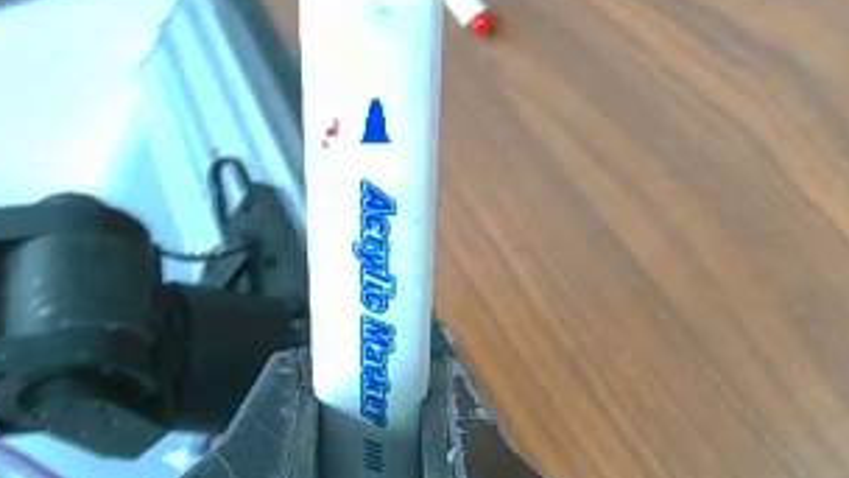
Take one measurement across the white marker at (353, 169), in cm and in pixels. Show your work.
Real span ≈ 1.3 cm
Edges: (305, 169), (437, 169)
Span in pixels = 437 − 305 = 132 px
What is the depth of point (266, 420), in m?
0.115
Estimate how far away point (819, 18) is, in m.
0.309
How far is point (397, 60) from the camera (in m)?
0.097
